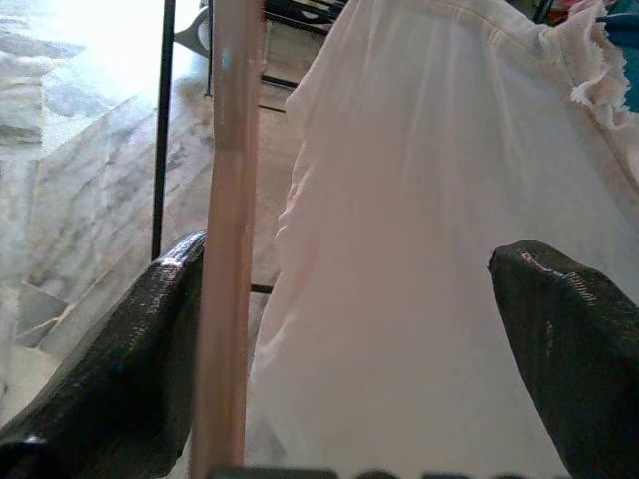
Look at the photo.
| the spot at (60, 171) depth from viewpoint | 36.8 inches |
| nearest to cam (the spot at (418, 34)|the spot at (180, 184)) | the spot at (418, 34) |
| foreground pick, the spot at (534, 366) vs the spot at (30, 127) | the spot at (534, 366) |
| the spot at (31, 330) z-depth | 28.8 inches |
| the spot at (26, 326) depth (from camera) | 28.8 inches |
